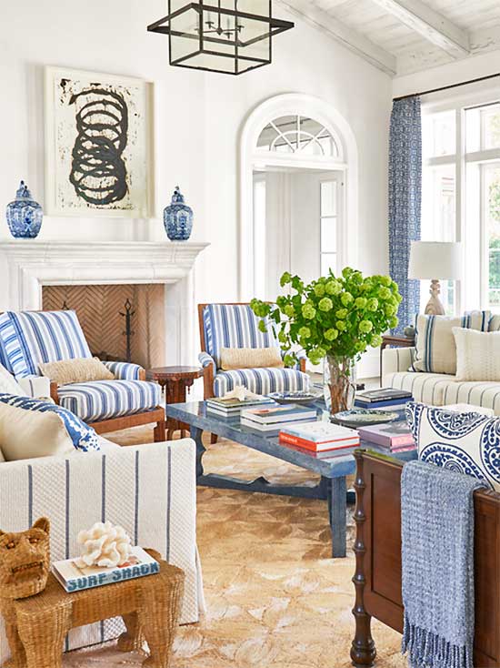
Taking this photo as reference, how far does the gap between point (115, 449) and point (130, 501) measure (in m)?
0.17

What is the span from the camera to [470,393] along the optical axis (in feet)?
16.6

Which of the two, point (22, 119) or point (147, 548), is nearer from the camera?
point (147, 548)

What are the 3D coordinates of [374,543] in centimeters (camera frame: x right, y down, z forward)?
(36, 61, 243)

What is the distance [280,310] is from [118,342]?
3498mm

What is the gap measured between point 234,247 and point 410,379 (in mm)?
2317

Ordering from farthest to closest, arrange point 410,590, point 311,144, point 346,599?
point 311,144
point 346,599
point 410,590

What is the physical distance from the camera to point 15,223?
5934 millimetres

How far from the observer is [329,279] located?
3979mm

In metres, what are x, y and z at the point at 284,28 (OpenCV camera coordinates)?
(0.17, -1.57, 4.30)

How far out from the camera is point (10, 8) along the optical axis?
6.07 metres

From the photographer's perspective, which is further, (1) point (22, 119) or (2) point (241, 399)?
(1) point (22, 119)

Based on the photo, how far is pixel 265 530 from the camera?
379 cm

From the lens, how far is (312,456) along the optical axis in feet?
11.1

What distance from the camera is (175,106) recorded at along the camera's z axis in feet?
22.3

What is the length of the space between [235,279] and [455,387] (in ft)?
8.69

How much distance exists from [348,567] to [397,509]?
1101 millimetres

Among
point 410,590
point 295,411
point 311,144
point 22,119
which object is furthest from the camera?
point 311,144

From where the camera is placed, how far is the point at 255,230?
8.98 meters

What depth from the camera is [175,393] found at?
222 inches

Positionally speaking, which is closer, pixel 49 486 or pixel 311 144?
pixel 49 486

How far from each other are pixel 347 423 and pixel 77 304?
383 cm

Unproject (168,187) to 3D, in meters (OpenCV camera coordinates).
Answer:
(-0.66, -1.19, 6.83)
